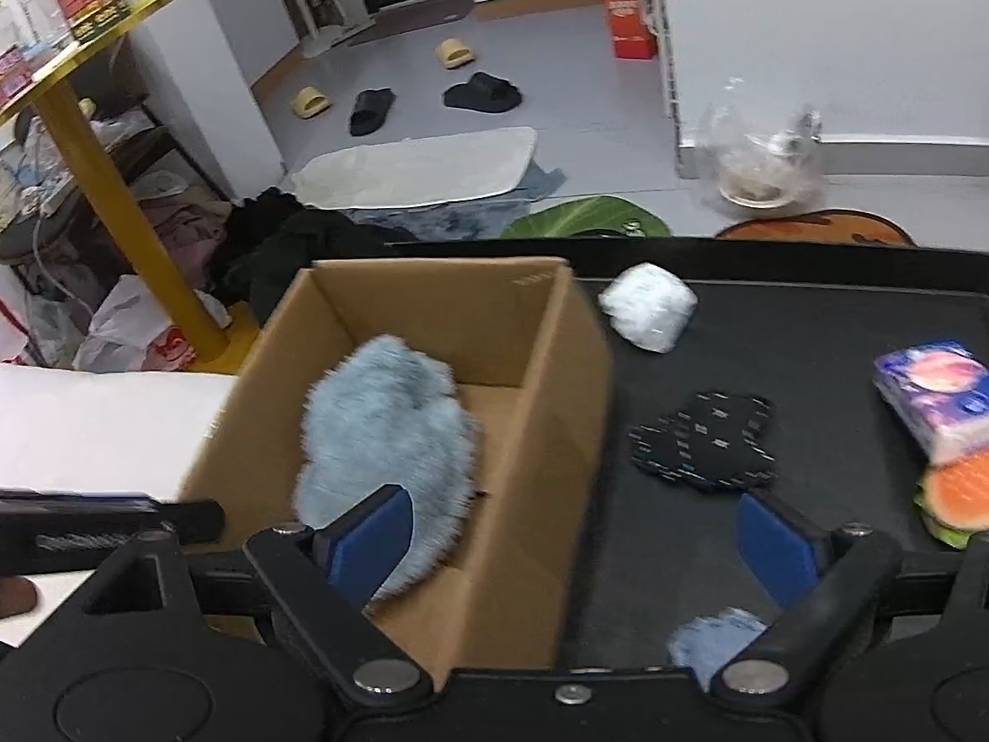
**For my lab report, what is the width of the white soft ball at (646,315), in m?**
0.049 m

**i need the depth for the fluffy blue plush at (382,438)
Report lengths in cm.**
27.1 cm

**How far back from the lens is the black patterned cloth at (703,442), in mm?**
291 mm

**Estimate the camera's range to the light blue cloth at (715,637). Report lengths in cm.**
23.0 cm

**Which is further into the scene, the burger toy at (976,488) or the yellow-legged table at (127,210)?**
the yellow-legged table

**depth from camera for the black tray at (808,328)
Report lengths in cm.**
33.4 cm

